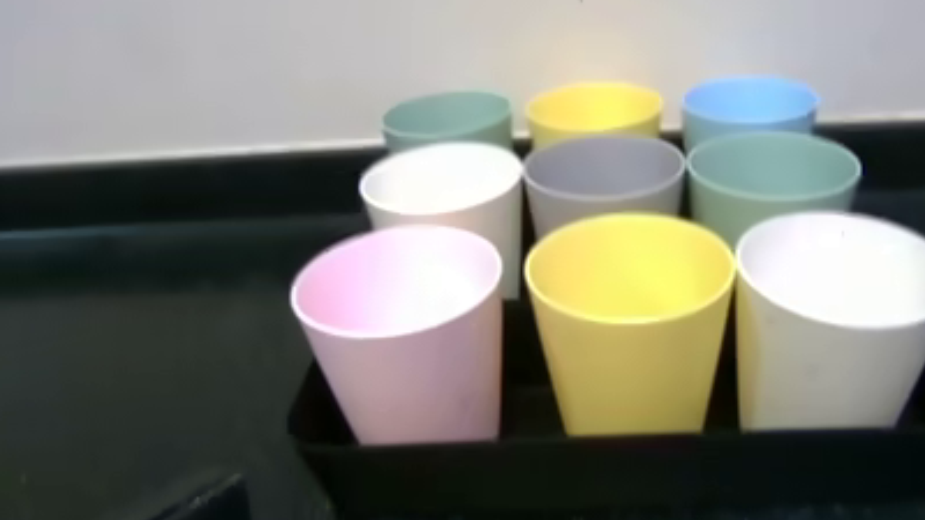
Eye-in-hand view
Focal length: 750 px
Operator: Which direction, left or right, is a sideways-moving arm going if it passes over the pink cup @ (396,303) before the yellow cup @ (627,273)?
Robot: right
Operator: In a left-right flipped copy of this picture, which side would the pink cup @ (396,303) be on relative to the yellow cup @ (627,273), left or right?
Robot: right
